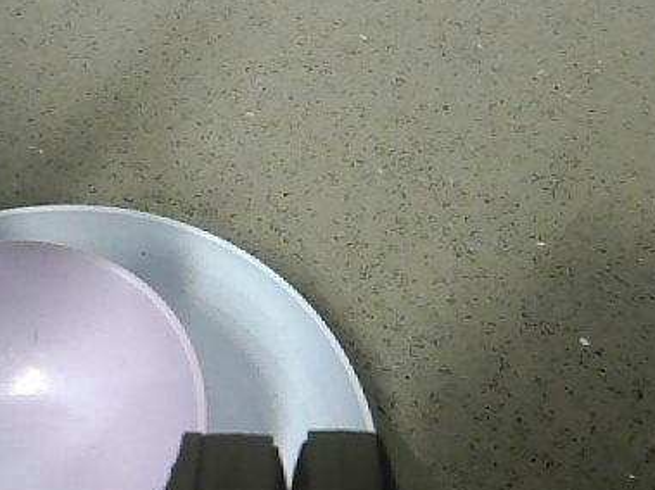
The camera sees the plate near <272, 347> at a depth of 309 millimetres.
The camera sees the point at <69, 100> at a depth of 410 millimetres.
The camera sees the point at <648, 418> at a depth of 322 millimetres.
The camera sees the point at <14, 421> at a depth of 287 millimetres.
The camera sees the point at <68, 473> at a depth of 276 millimetres.
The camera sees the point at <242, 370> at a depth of 310 millimetres.
